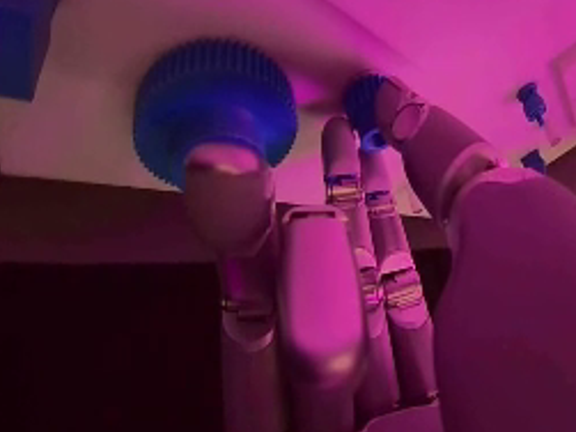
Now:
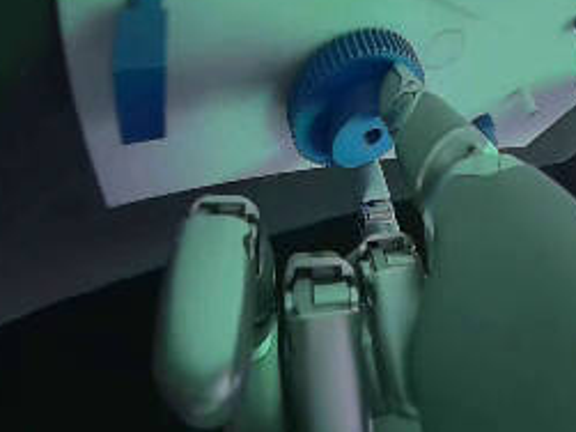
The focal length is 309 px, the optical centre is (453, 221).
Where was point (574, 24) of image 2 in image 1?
[517, 95]
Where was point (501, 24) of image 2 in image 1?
[430, 75]
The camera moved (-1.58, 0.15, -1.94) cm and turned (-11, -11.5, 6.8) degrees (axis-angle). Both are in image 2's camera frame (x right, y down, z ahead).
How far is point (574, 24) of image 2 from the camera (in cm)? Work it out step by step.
In image 1: (517, 95)
Lens distortion: too large to triangulate
Depth by eye: about 16.4 cm
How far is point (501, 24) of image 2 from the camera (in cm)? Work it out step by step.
In image 1: (430, 75)
Lens distortion: too large to triangulate
Depth by eye: about 13.4 cm
